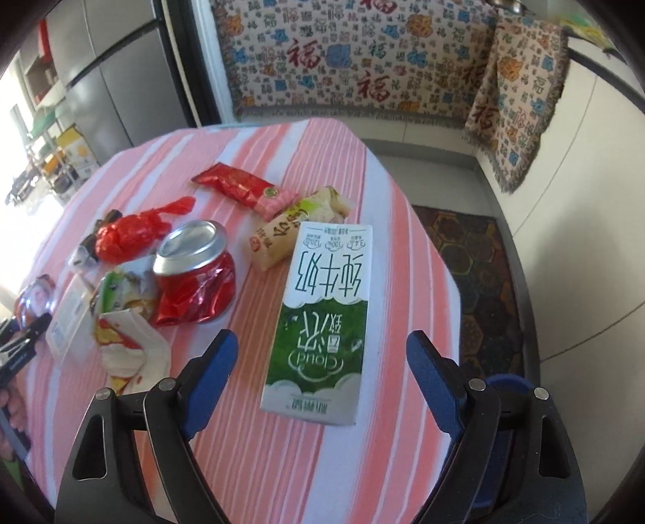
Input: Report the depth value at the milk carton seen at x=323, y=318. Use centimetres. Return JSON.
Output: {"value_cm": 12.2}
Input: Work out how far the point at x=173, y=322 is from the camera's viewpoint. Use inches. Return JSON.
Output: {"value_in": 5.5}
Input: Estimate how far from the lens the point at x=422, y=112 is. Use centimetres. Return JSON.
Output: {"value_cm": 75.3}
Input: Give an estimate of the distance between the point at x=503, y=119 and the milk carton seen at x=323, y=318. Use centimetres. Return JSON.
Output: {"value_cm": 89.1}
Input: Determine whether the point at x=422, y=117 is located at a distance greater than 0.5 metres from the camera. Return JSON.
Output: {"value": true}
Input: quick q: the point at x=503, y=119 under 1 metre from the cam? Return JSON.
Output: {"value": true}
